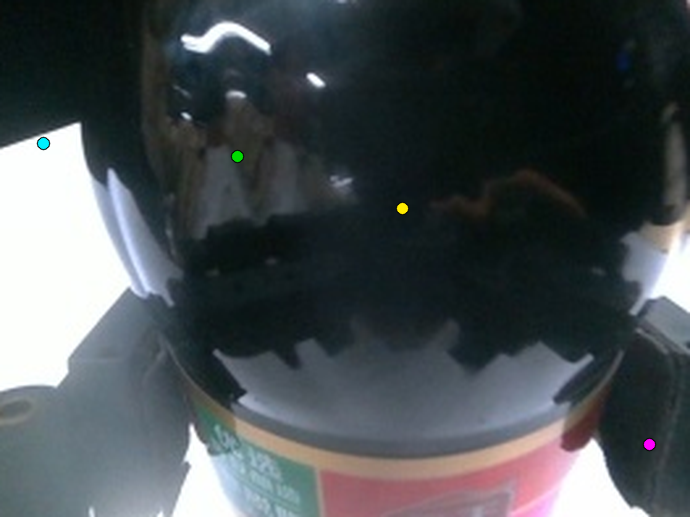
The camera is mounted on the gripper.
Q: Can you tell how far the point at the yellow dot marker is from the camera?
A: About 4.4 cm.
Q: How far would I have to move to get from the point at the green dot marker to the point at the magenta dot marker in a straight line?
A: About 6.8 cm.
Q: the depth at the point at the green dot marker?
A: About 4.4 cm.
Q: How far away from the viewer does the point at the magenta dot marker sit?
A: About 7.7 cm.
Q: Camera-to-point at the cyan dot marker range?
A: About 41.8 cm.
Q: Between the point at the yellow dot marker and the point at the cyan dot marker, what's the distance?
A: About 44.7 cm.
